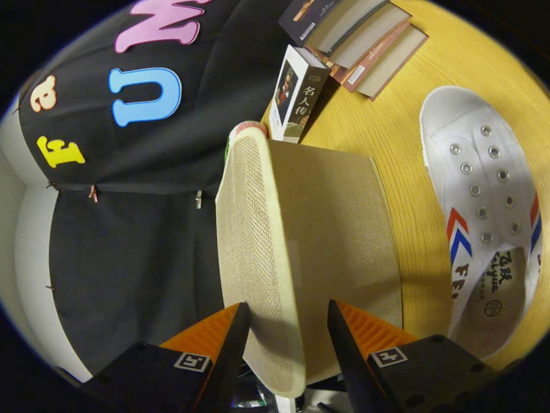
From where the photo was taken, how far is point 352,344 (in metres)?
0.076

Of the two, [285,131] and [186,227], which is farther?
[186,227]

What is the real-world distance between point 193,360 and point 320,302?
0.374 feet

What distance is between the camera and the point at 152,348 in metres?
0.061

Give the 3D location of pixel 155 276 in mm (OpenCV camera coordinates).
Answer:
(-625, 395, 901)

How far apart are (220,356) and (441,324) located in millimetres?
224

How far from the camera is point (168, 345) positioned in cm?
7.1

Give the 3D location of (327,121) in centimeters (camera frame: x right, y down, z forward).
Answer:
(9.7, -18.7, 36.3)

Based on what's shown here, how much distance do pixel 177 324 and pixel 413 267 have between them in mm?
1115

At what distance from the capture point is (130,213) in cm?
97.2

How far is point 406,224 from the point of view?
21.1cm

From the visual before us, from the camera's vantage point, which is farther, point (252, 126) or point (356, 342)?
point (252, 126)

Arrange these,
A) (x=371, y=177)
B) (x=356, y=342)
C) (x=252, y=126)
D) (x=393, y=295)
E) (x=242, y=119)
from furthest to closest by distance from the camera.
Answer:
(x=242, y=119)
(x=252, y=126)
(x=371, y=177)
(x=393, y=295)
(x=356, y=342)

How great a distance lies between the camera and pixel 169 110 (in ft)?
2.153

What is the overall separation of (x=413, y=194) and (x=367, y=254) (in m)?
0.099

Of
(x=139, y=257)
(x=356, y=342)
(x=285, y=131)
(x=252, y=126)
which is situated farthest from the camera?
(x=139, y=257)

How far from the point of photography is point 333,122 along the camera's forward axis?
0.348m

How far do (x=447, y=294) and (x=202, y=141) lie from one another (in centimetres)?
96.3

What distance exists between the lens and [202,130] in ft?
2.586

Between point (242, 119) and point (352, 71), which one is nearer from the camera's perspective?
point (352, 71)

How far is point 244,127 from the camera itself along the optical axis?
1.962 ft

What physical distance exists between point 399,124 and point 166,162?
99.2cm

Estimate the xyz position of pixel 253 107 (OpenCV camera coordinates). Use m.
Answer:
(-0.088, -0.436, 0.721)
